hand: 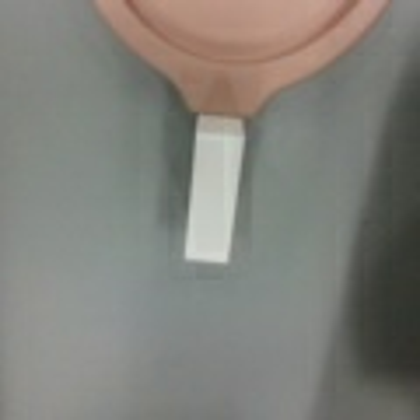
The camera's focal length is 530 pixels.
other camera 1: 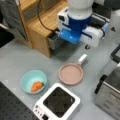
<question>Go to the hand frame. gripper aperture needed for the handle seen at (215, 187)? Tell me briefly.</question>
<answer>The handle seen at (215, 187): about 1.9 centimeters.</answer>
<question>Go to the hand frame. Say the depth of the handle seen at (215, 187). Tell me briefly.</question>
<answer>Approximately 21.6 centimeters.</answer>
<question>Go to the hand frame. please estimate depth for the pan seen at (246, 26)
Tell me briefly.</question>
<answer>Maybe 22.4 centimeters.</answer>
